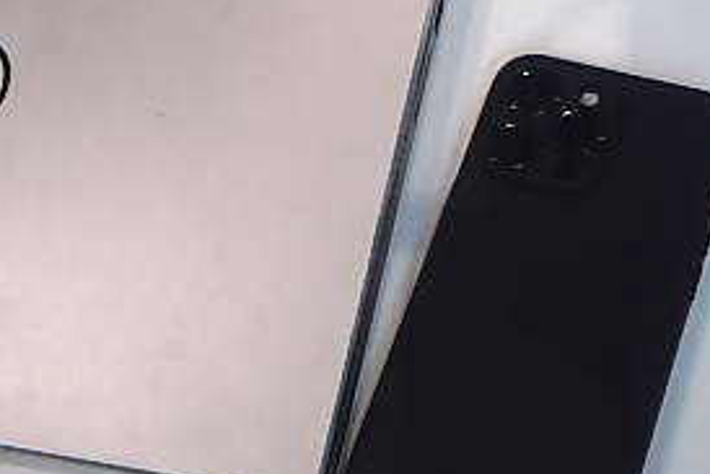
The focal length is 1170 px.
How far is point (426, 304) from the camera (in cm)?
35.2
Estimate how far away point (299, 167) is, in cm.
37.2
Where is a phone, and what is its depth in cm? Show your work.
Location: (503, 436)
Edge pixels: (414, 288), (668, 372)
Apparent size = √((668 − 414)² + (372 − 288)²) = 268 px
Real size ≈ 7.9 cm
Depth = focal length × real size ÷ apparent size = 1170 × 7.9 ÷ 268 = 34.5 cm
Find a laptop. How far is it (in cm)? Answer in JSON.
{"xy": [27, 112], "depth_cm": 40.0}
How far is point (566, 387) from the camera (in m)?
0.332
